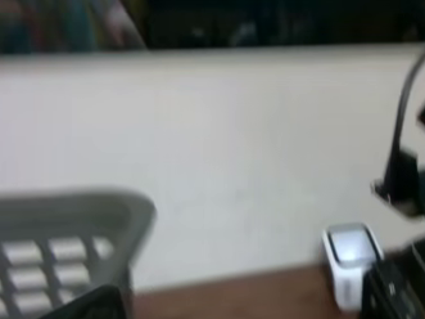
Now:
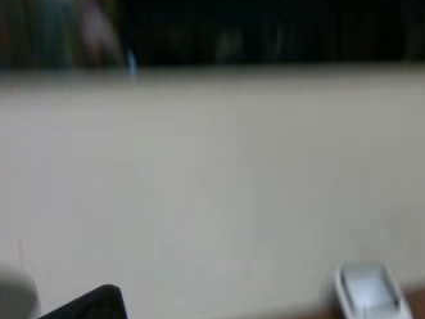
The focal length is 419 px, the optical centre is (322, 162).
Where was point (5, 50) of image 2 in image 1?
[39, 36]
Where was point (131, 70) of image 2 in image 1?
[145, 51]
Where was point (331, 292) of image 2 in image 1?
[324, 249]
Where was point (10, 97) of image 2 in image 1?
[44, 75]
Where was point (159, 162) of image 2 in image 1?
[169, 131]
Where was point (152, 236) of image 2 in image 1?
[164, 195]
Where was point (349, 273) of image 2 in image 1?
[335, 231]
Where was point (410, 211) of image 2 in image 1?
hidden
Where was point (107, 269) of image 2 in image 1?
hidden
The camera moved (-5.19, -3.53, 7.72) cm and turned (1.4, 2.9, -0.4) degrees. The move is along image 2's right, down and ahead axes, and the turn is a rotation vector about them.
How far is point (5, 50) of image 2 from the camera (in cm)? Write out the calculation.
Same point in image 1: (39, 36)
Lens distortion: too large to triangulate
Depth ≈ 51.5 cm
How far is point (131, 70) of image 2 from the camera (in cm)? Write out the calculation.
Same point in image 1: (145, 51)
Lens distortion: small
With the camera's turn undone = (145, 51) rotated by (-1.4, -2.9, 0.4) degrees = (121, 58)
Parallax in y = 58 − 70 = -12 px
Pixels from centre = 58 − 162 = -104 px
Depth = (focal length × move down − pixels from centre × move ahead) / parallax = (419 × (-3.53) − (-104) × 7.72) / (-12) = (-1479.07 − (-802.88)) / (-12) = -676.19 / (-12) = 56.3 cm
